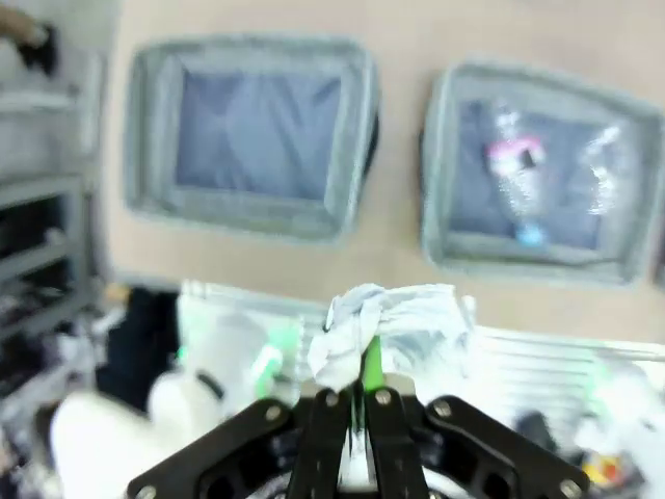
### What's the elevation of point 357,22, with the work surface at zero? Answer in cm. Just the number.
0.0

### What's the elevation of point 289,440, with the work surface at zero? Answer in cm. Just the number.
37.0

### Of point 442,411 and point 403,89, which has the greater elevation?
point 442,411

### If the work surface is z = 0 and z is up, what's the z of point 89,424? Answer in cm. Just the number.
23.0

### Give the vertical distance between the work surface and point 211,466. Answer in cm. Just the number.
38.9

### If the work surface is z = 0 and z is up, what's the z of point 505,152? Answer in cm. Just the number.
5.2

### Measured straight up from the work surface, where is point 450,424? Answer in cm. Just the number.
36.6

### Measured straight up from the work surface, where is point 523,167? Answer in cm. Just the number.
5.4

